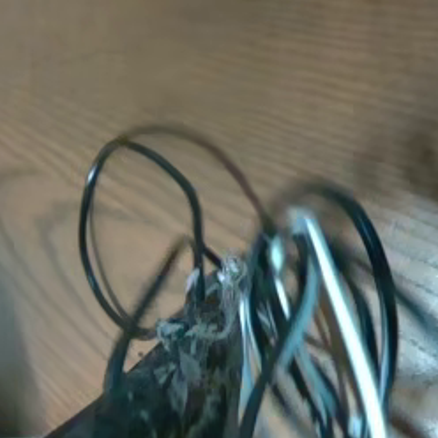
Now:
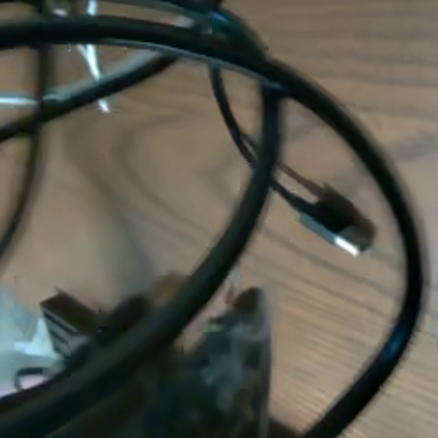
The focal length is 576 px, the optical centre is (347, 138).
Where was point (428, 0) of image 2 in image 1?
out of view
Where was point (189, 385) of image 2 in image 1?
on the gripper
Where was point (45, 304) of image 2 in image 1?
out of view
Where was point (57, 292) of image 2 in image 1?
out of view
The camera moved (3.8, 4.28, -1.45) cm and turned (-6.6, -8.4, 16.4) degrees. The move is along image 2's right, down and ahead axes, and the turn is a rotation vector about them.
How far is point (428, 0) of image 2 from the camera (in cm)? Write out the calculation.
Match in image 1: out of view, so can't triangulate
Depth by eye: about 20.0 cm
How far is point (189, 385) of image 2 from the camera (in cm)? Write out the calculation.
Match in image 1: it moves with the camera, so can't triangulate
Depth by eye: about 6.5 cm
